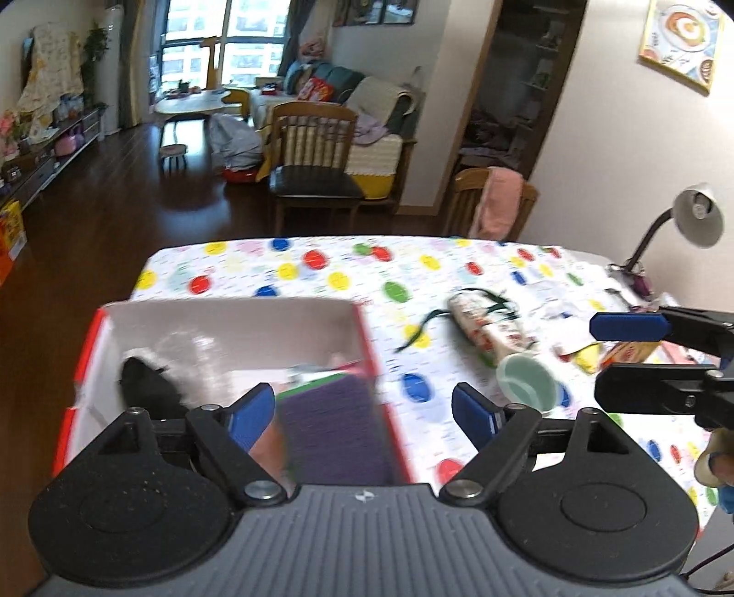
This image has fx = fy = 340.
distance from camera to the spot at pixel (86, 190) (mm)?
1960 mm.
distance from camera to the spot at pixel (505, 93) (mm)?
2945 mm.
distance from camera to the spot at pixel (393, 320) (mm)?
495 mm.
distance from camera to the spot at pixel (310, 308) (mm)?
341 mm.
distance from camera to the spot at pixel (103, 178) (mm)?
2143 mm.
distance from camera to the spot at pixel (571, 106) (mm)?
963 mm.
